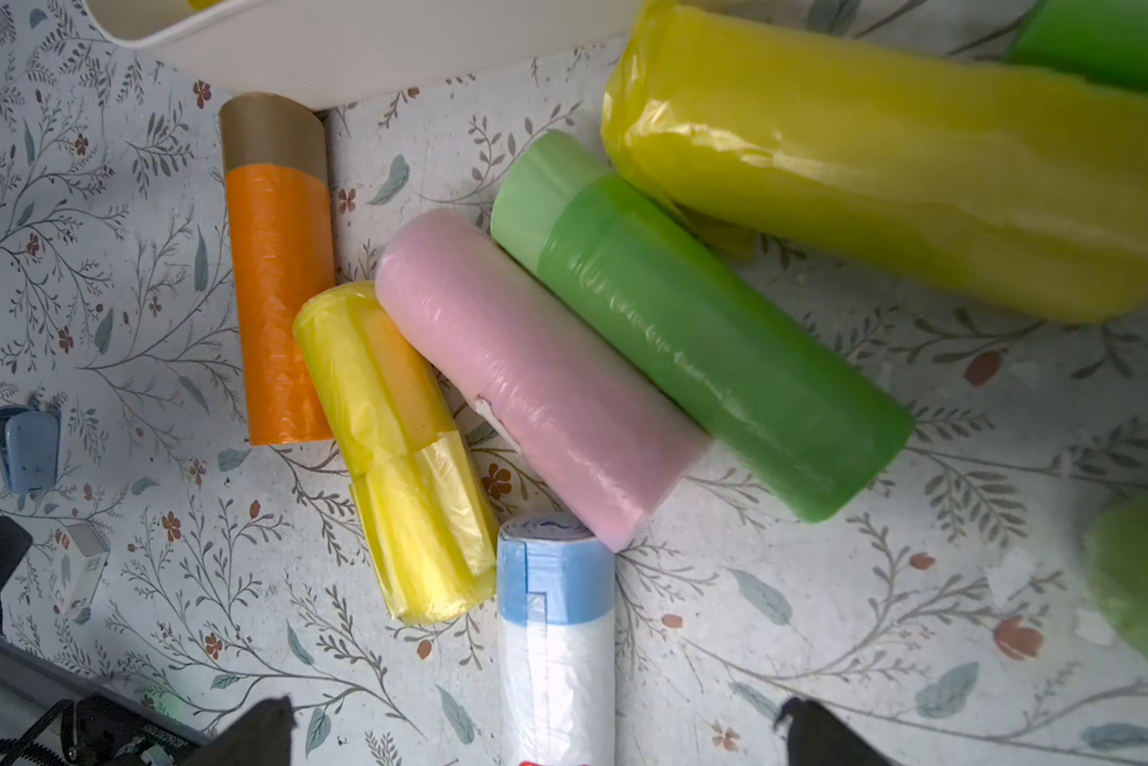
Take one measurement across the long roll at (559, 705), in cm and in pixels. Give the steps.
True span ≈ 4.3 cm
Opposite edges: (502, 706), (615, 705)
Span in the image = sqrt((615 - 502)^2 + (706 - 705)^2) = 113 px
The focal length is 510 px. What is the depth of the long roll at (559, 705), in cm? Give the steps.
Depth = focal length * true span / span in the image = 510 * 4.3 / 113 = 19.4 cm
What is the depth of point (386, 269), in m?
0.187
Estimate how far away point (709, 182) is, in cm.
15.1
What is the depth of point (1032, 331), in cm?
15.3
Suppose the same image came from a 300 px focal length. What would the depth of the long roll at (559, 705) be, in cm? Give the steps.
Depth = focal length * true span / span in the image = 300 * 4.3 / 113 = 11.4 cm
